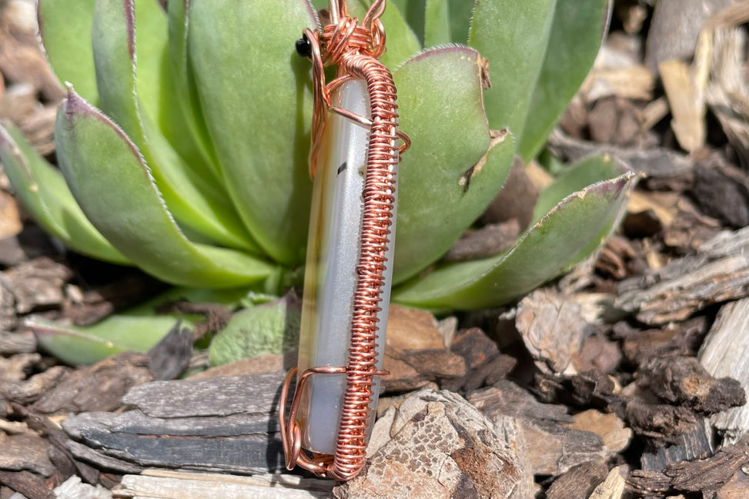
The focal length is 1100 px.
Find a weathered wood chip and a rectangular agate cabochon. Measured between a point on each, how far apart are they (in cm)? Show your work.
Weathered wood chip: at (711, 273), depth ≈ 16.4 cm
Rectangular agate cabochon: at (336, 269), depth ≈ 13.8 cm
Difference across the image ≈ 5.4 cm
Depth difference = 16.4 − 13.8 = 2.6 cm
Distance = √(difference across the image² + depth difference²) = √(5.4² + 2.6²) = 6.0 cm
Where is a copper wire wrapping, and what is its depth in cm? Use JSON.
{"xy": [379, 203], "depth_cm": 13.6}
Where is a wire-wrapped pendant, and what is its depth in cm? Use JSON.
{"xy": [348, 229], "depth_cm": 13.7}
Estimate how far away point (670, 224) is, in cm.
18.4
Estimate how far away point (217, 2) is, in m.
0.14
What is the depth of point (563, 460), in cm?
15.1
